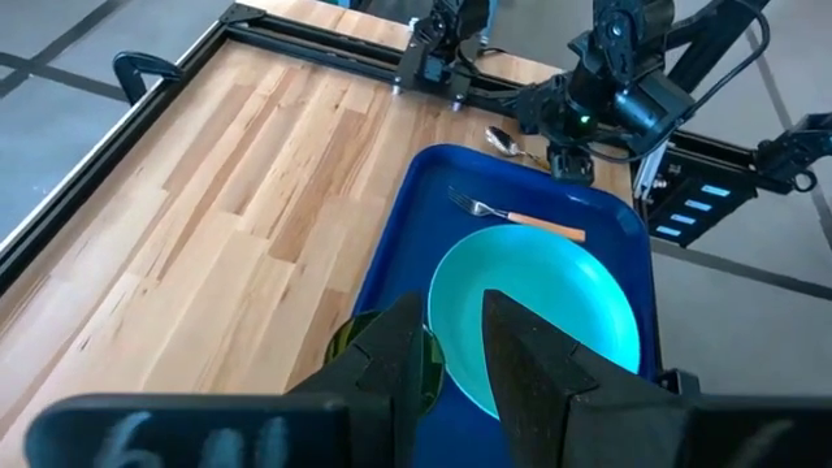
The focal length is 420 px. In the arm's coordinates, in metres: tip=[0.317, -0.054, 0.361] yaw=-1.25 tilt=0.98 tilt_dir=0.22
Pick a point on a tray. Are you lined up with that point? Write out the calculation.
Tray: pixel (460, 437)
Going straight down, the gripper lands: below the image
Gap right in the image ≈ 0.091 m
Gap up in the image ≈ 0.040 m
Image right, in the arm's axes = (cos(yaw), sin(yaw)) = (cos(-1.25), sin(-1.25)) = (0.315, -0.949)
Image up, in the arm's axes = (-sin(yaw), cos(yaw)) = (0.949, 0.315)
Move = gap right × image right + gap up × image up = 0.091 × (0.315, -0.949) + 0.040 × (0.949, 0.315) = (0.067, -0.074) m
Goal = tip + move = (0.317, -0.054) + (0.067, -0.074) = (0.384, -0.128) m
Length of the move = √(0.067² + (-0.074)²) = 0.100 m
Lined up (within 0.02 m)? 0.100 ≥ 0.02, so no
